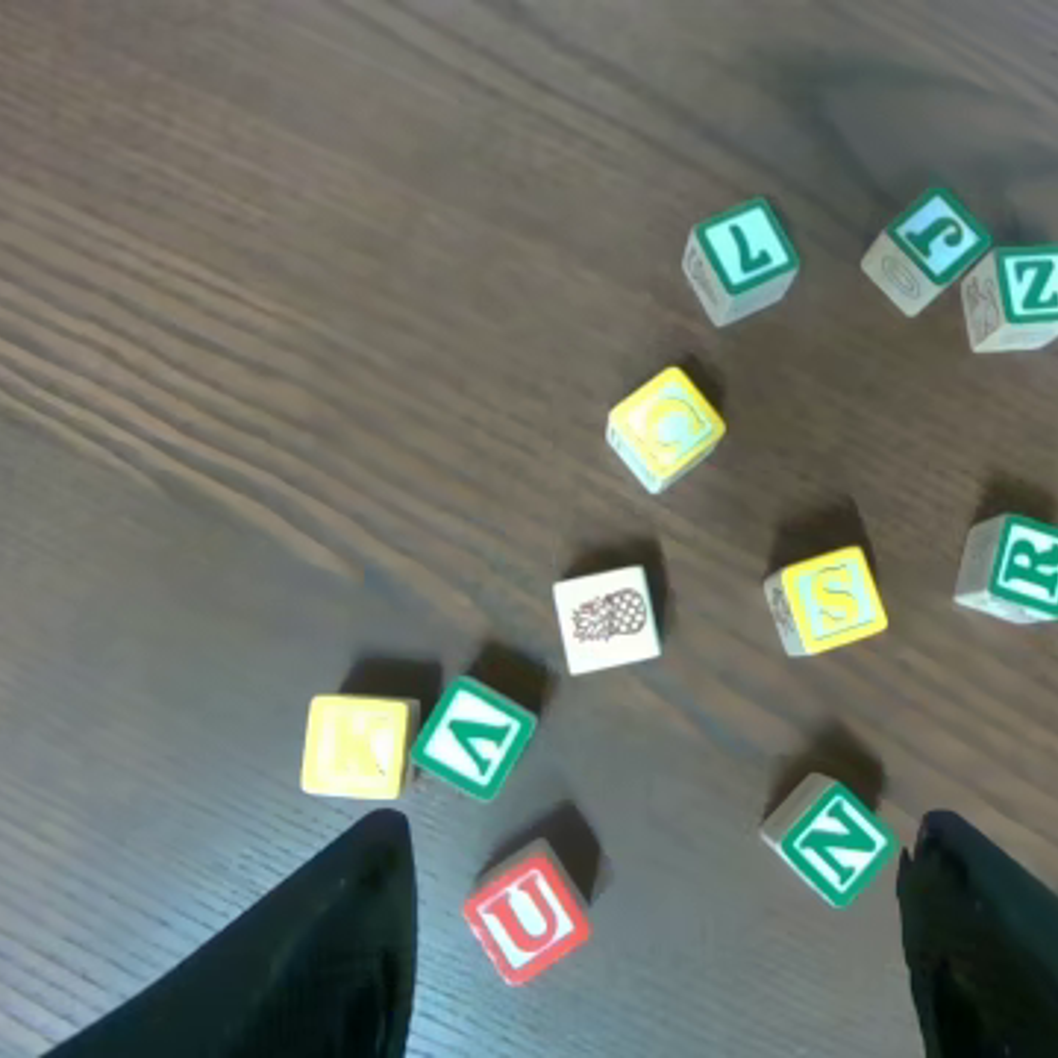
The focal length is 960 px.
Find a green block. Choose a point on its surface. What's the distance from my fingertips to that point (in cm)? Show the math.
Where the fingertips would meet: at (644, 867), depth ~ 9.5 cm
Green block: at (480, 730), depth ~ 30.3 cm
Ahead = object depth - fingertip depth = 30.3 - 9.5 = 20.8 cm
Right of the fingertips ~ -5.4 cm
Down from the fingertips ~ 3.0 cm
Straight-line distance = sqrt(ahead**2 + right**2 + down**2) = sqrt(20.8**2 + (-5.4)**2 + 3.0**2) = 21.7 cm
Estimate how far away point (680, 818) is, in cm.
33.4
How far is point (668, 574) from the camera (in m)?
0.347
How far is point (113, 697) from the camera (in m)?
0.323
